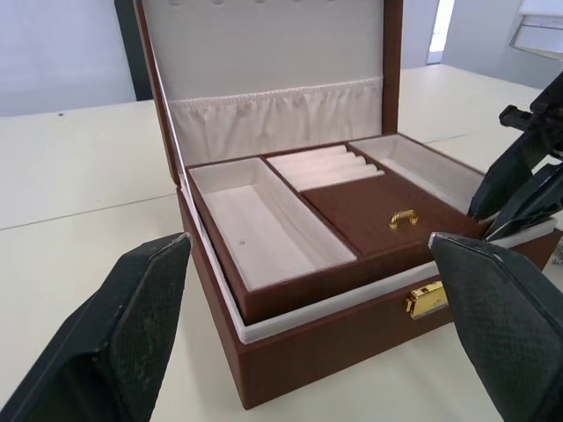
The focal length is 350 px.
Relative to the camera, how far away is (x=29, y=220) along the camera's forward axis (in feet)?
1.10

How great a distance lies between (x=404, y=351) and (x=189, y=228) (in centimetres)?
16.5

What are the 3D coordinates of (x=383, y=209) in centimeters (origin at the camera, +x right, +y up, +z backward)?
(7.1, 0.1, -23.9)

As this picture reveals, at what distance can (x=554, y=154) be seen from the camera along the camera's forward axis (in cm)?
19.6

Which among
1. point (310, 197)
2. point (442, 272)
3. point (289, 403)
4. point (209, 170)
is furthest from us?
point (209, 170)

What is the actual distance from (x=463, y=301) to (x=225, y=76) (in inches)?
10.17

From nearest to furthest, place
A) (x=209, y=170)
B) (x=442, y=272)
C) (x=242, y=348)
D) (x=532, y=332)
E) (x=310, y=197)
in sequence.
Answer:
(x=532, y=332) < (x=442, y=272) < (x=242, y=348) < (x=310, y=197) < (x=209, y=170)

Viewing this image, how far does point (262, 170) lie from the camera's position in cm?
31.1

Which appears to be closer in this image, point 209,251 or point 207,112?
point 209,251

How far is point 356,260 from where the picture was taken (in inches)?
7.36

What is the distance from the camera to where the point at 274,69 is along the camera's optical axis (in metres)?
0.30

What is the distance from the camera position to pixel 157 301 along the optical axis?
75mm

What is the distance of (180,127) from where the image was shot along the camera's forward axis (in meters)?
0.28

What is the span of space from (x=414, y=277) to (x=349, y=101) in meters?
0.21

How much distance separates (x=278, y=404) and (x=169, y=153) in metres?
0.20

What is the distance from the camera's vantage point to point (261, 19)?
11.14 inches

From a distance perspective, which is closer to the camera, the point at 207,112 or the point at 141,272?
the point at 141,272

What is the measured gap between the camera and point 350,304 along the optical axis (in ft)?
0.57

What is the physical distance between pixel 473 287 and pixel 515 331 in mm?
15

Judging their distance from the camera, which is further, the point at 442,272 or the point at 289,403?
the point at 289,403

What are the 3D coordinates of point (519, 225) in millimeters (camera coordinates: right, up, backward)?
(142, -8, -204)

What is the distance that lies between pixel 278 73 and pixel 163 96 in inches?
4.08

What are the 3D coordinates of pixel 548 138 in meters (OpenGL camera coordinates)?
(0.152, 0.041, -0.195)
